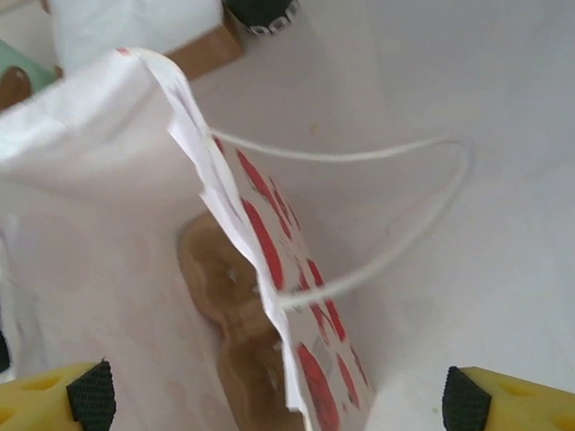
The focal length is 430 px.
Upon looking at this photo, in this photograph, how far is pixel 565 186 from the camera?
365 millimetres

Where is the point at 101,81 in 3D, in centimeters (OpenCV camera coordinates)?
(-8.7, -6.3, 20.0)

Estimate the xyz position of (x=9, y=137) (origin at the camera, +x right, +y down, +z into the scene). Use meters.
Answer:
(-0.140, -0.039, 0.212)

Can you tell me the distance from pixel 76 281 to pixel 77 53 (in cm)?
34.8

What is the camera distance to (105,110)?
0.710ft

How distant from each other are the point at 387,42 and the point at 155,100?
11.66 inches

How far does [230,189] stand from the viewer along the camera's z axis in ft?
0.56

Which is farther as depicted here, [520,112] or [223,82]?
[223,82]

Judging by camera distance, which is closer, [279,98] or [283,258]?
[283,258]

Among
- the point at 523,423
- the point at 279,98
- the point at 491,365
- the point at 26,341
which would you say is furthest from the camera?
the point at 279,98

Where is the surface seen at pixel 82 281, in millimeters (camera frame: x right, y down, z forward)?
(-130, 42, 266)

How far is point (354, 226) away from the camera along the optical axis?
40.8 centimetres

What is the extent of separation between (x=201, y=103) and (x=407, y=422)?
0.38m

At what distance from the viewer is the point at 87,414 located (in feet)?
0.26

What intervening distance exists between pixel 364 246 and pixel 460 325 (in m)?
0.10

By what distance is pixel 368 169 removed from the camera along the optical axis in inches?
16.38

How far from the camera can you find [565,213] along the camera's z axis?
0.36m

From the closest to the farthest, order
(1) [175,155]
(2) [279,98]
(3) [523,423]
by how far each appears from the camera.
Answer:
(3) [523,423], (1) [175,155], (2) [279,98]

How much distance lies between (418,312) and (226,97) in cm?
29.9

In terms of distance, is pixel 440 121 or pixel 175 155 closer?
pixel 175 155

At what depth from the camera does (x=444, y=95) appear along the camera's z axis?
1.345 feet

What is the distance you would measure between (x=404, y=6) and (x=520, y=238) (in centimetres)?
25.4

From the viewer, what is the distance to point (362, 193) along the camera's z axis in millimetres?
412
